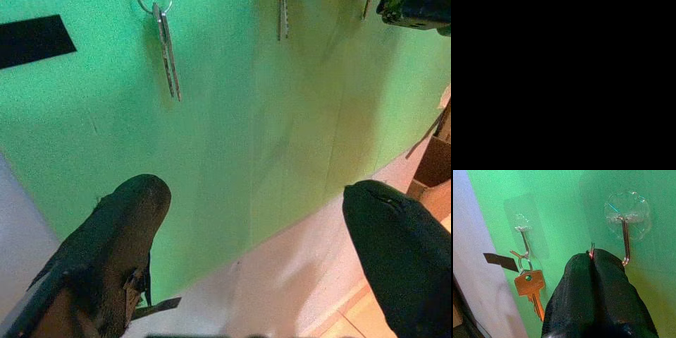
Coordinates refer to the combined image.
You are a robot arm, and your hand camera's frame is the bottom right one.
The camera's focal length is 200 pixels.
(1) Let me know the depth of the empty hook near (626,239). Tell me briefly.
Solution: I'd say 0.096 meters.
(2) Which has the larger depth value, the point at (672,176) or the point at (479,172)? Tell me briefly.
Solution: The point at (479,172), it's more distant.
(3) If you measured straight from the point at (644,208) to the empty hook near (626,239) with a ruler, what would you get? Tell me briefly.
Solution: Best guess: 0.019 meters.
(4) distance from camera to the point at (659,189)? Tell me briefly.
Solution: The depth is 0.074 meters.
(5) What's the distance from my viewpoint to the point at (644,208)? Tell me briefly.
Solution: Approximately 0.082 meters.
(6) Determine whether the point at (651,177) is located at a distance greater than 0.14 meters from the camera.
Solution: No
